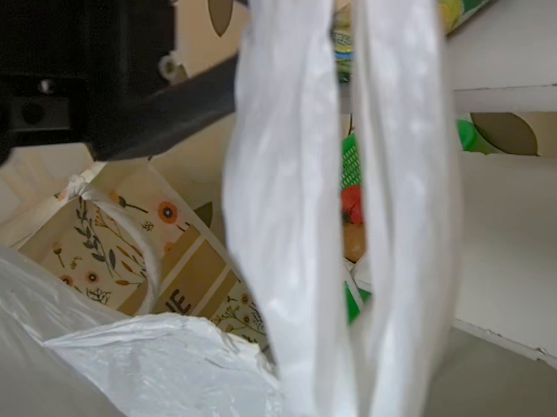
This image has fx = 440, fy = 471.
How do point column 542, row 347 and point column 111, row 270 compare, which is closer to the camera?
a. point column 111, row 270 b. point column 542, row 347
b. point column 542, row 347
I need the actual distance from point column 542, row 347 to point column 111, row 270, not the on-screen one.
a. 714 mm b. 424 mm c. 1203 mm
b. 424 mm
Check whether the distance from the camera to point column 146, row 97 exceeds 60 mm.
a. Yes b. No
a. Yes
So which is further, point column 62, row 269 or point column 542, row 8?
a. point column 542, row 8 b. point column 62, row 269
b. point column 62, row 269
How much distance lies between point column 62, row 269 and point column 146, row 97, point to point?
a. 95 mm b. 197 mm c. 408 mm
c. 408 mm
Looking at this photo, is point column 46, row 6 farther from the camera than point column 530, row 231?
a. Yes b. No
b. No
